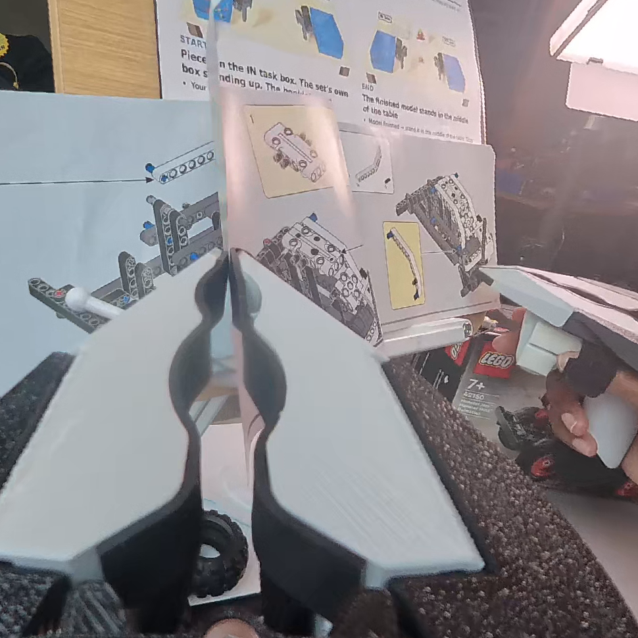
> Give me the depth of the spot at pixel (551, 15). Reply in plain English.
Looks like 228.9 cm.
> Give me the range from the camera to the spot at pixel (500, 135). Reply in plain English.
264.5 cm.
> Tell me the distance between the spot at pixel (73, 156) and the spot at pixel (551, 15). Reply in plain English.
Looks like 257.8 cm.
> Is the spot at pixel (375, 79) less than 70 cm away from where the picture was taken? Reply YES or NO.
YES
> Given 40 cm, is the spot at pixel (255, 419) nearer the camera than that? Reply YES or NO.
YES
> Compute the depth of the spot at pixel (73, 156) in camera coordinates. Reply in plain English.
Around 20.5 cm.
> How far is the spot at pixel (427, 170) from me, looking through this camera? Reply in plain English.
That's 37.7 cm.
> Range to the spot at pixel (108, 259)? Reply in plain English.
Its depth is about 21.7 cm.
